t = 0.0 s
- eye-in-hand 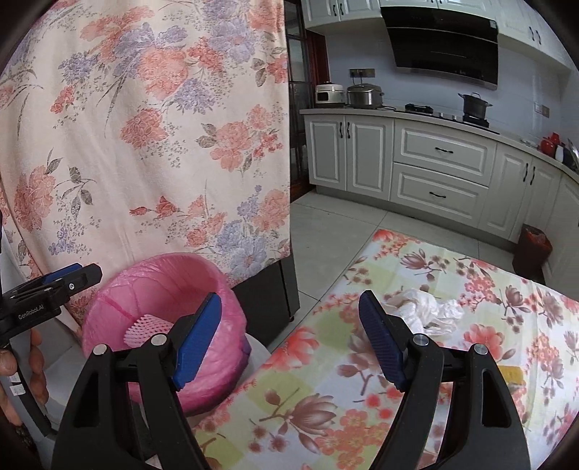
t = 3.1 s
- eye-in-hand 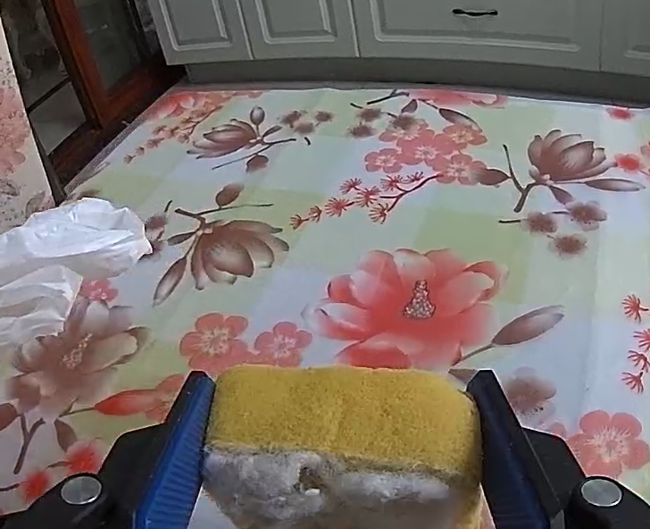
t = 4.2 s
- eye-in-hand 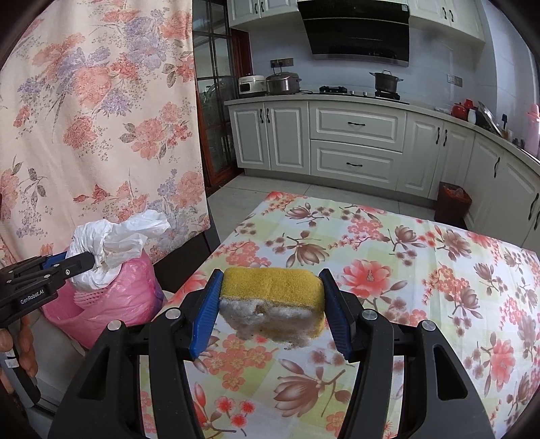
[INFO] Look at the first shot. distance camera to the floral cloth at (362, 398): 18.9 cm
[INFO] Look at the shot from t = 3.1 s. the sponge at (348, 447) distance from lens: 9.7 cm
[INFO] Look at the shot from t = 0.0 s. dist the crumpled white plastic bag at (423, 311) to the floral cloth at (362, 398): 11.9 cm
